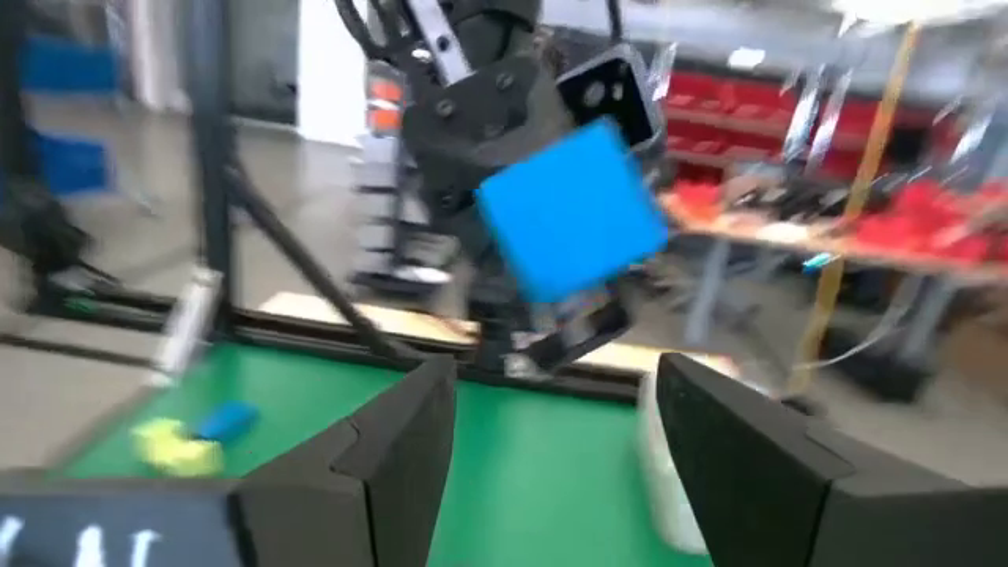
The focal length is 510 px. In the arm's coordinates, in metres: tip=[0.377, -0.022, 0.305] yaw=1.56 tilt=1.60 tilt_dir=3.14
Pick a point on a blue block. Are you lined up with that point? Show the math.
Blue block: at (570, 213)
Where the gripper would land, going straight down: (555, 372)
Gap right in the image ≈ -0.002 m
Gap up in the image ≈ 0.007 m
Image right, in the arm's axes = (cos(yaw), sin(yaw)) = (cos(1.56), sin(1.56)) = (0.011, 1.000)
Image up, in the arm's axes = (-sin(yaw), cos(yaw)) = (-1.000, 0.011)
Move = gap right × image right + gap up × image up = -0.002 × (0.011, 1.000) + 0.007 × (-1.000, 0.011) = (-0.007, -0.002) m
New position = tip + move = (0.377, -0.022) + (-0.007, -0.002) = (0.370, -0.024) m
Length of the move = √((-0.007)² + (-0.002)²) = 0.007 m
Lined up (within 0.02 m)? 0.007 < 0.02, so yes
